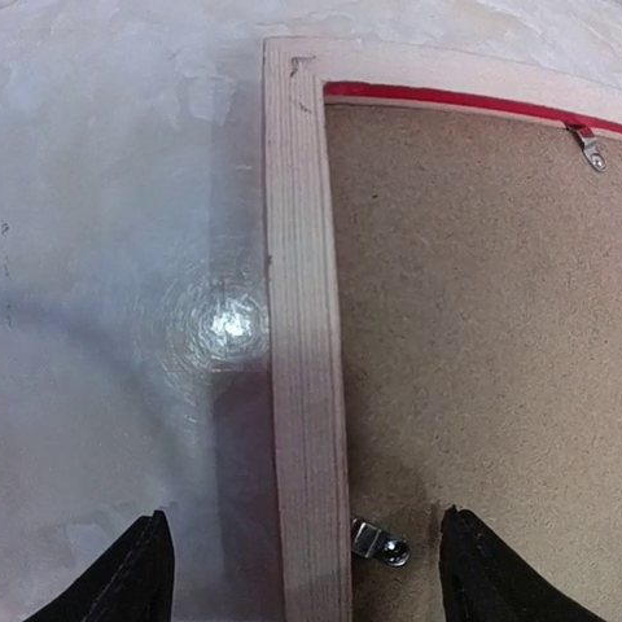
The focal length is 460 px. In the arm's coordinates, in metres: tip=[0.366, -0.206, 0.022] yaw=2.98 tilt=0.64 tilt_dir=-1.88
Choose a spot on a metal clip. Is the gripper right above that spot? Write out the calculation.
Metal clip: pixel (373, 543)
Spot straight below the gripper: (304, 538)
Gap right in the picture ≈ 0.017 m
Gap up in the picture ≈ -0.003 m
Picture right, in the arm's axes = (cos(yaw), sin(yaw)) = (cos(2.98), sin(2.98)) = (-0.987, 0.161)
Picture up, in the arm's axes = (-sin(yaw), cos(yaw)) = (-0.161, -0.987)
Move = gap right × picture right + gap up × picture up = 0.017 × (-0.987, 0.161) + (-0.003) × (-0.161, -0.987) = (-0.016, 0.006) m
New position = tip + move = (0.366, -0.206) + (-0.016, 0.006) = (0.350, -0.200) m
Distance to move = √((-0.016)² + 0.006²) = 0.017 m
Lined up (within 0.02 m)? 0.017 < 0.02, so yes
